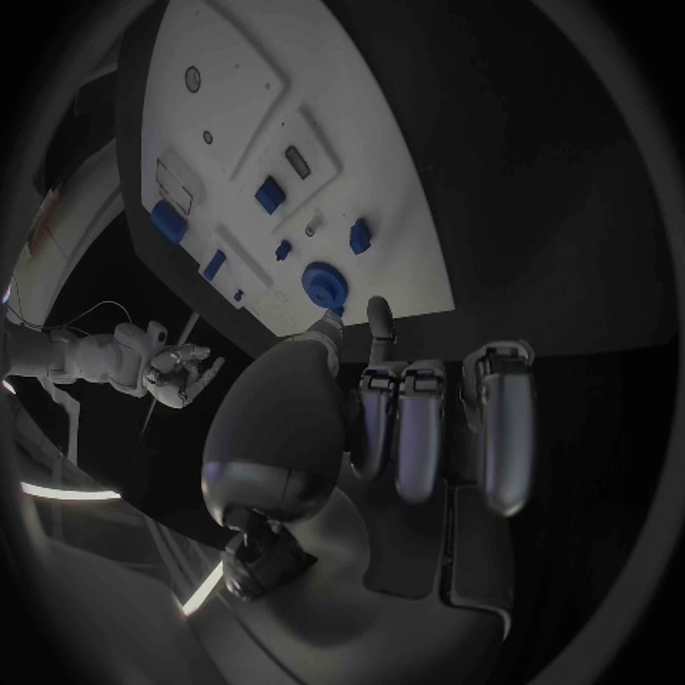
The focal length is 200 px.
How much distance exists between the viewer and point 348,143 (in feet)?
0.37

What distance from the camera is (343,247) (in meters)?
0.19

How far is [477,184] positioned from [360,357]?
295 mm

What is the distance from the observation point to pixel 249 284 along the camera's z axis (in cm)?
27.5

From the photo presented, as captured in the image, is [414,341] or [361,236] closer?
[361,236]

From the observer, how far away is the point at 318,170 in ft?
0.42

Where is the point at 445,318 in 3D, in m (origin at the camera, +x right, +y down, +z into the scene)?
(0.125, -0.025, 0.222)

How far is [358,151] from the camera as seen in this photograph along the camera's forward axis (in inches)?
4.57

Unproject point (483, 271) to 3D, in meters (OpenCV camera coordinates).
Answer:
(0.134, -0.057, 0.156)

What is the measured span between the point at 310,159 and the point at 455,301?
7.34 inches

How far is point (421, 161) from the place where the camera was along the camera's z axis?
0.11 metres

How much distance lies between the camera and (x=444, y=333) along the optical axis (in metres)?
0.24

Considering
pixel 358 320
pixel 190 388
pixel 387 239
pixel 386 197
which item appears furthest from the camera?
pixel 190 388

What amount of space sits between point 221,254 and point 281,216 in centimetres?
12.8

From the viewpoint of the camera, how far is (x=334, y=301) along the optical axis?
238 millimetres

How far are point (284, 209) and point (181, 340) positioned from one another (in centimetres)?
129.7

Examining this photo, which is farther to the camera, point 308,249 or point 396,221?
point 308,249

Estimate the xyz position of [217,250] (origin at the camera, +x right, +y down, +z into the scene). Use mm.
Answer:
(-187, -109, 230)

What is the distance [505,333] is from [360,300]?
19.3 centimetres

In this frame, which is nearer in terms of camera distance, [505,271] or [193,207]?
[505,271]

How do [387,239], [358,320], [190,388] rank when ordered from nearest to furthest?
1. [387,239]
2. [358,320]
3. [190,388]

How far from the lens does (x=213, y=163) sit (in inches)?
5.27

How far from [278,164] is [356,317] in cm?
18.6
